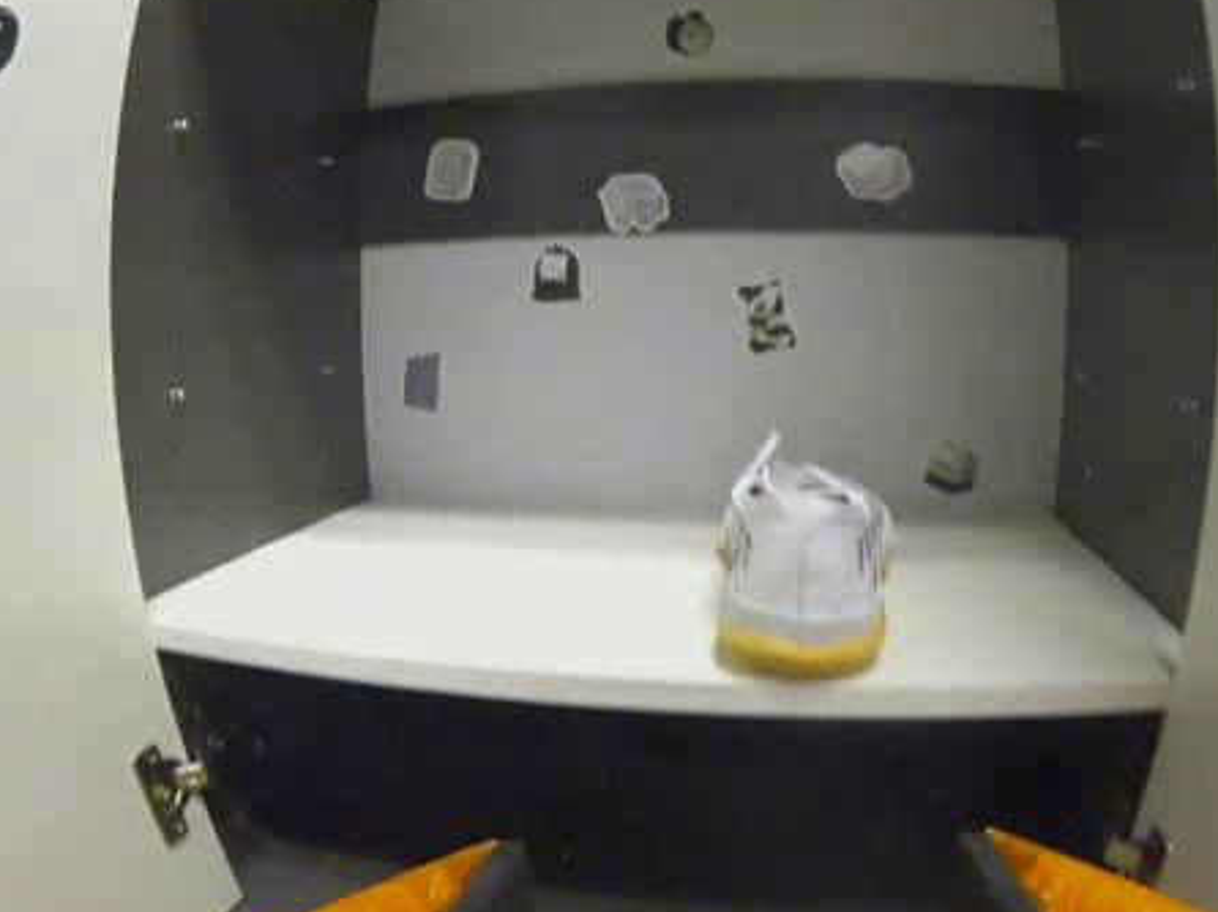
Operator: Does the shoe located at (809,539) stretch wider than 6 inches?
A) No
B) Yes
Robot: A
